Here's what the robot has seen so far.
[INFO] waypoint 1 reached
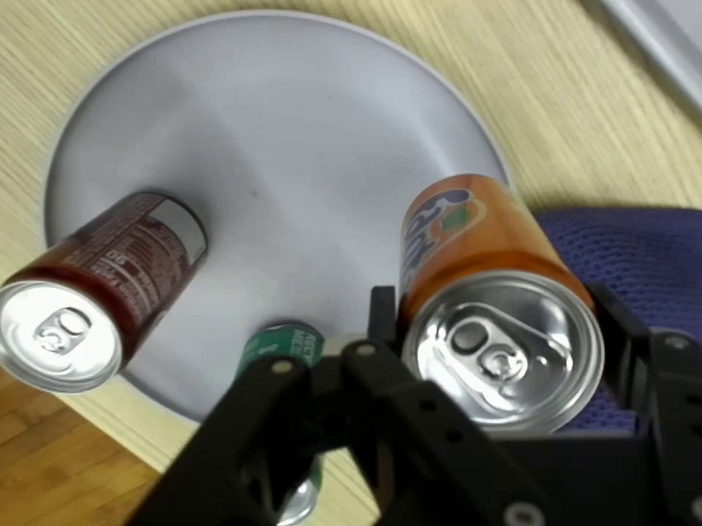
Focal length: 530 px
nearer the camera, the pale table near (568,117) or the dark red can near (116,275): The dark red can.
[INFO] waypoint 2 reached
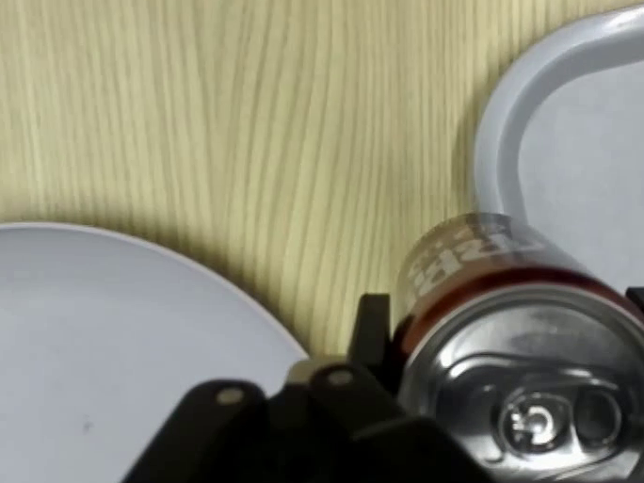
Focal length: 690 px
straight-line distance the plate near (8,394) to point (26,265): 0.058 metres.
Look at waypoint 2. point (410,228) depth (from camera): 0.288 metres.
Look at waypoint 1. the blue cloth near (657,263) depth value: 0.265 metres.
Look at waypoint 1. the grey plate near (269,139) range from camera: 0.286 metres.
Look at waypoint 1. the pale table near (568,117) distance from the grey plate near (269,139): 0.159 metres.
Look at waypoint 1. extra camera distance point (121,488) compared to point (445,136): 1.219 metres.
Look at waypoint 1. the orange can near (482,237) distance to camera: 0.151 metres.
